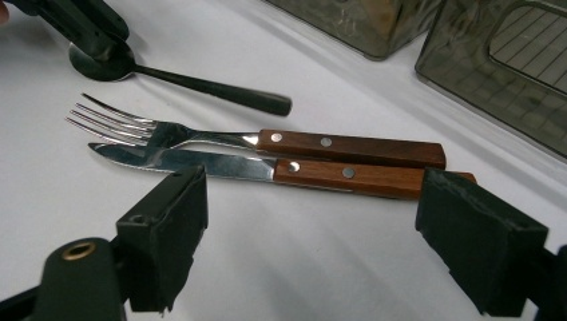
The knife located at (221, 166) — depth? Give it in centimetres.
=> 15.2 cm
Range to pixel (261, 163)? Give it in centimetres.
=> 15.0 cm
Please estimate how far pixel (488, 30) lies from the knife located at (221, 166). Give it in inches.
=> 6.1 in
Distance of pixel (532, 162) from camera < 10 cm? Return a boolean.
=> False
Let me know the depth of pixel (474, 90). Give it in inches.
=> 6.7 in
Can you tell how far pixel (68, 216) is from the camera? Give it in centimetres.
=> 14.3 cm
